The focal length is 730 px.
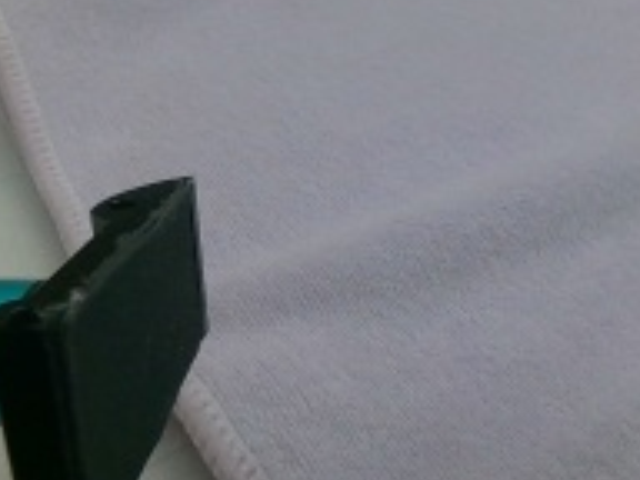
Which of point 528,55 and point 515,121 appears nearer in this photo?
point 515,121

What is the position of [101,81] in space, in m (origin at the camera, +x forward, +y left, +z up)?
(0.208, 0.061, 0.045)

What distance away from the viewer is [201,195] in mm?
184

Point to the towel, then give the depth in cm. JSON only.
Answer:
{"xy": [495, 151], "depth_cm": 21.2}

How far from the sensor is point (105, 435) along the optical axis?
7.4 cm

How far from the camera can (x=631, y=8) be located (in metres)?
0.290

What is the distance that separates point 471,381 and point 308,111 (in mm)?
95

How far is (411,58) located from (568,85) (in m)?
0.057

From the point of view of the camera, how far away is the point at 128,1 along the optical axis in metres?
0.234

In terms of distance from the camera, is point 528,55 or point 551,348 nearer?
point 551,348

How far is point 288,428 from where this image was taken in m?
0.146

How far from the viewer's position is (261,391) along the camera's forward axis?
15.1 centimetres

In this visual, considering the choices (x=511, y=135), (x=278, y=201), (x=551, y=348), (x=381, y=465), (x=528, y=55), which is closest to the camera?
(x=381, y=465)

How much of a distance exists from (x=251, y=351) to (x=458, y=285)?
53 millimetres

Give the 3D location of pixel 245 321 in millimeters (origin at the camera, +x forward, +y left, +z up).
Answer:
(161, 16, -17)

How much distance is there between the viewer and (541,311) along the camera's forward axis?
0.173 metres

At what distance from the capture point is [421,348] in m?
0.162

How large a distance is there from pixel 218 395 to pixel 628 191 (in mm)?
135
